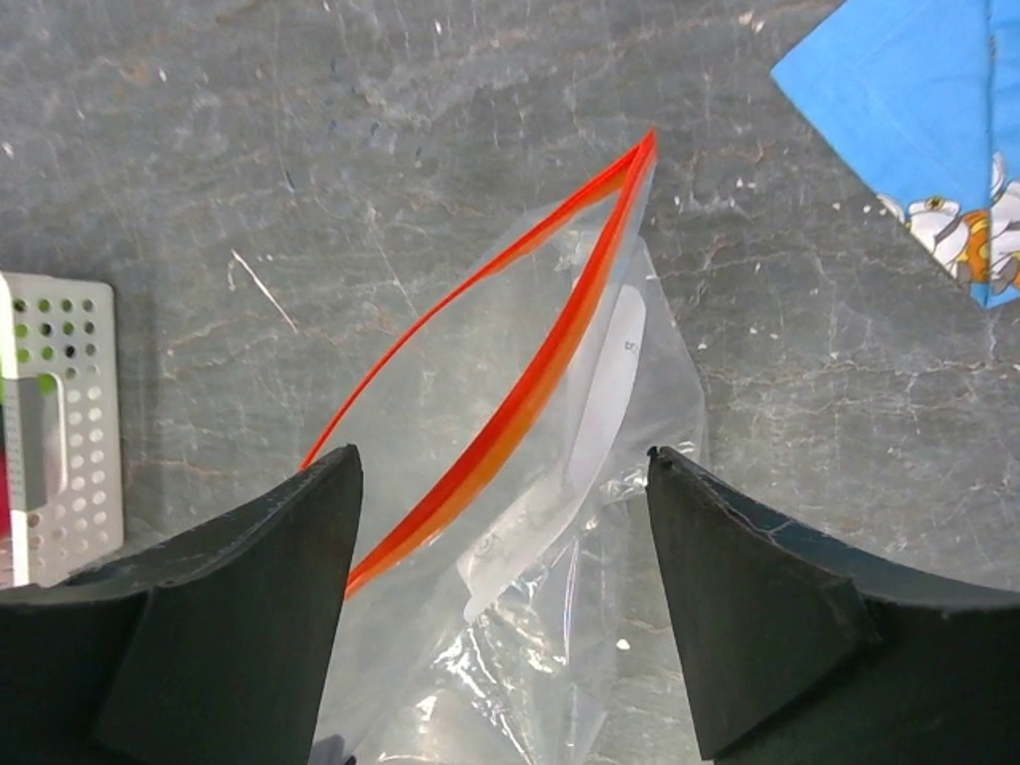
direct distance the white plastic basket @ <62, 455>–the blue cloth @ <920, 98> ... 52 centimetres
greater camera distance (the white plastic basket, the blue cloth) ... the white plastic basket
